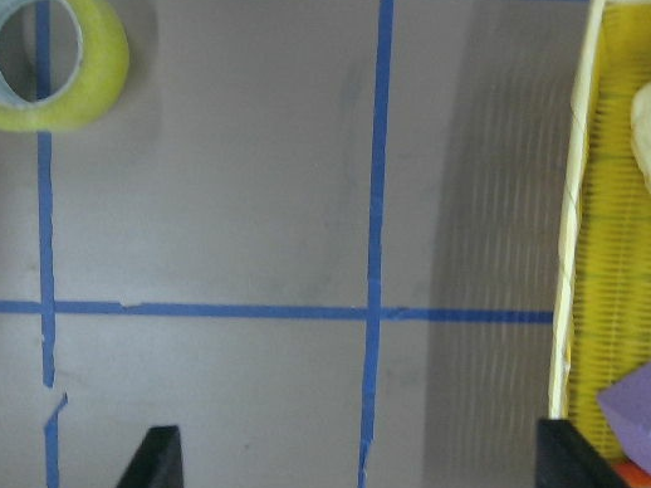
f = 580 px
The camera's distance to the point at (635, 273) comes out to 43 centimetres.
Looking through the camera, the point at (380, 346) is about 44 centimetres away.
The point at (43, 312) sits 43 centimetres from the camera.
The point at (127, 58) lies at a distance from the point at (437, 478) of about 39 centimetres.
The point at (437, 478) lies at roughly 46 centimetres from the camera.
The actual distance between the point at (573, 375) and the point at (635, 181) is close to 15 centimetres.
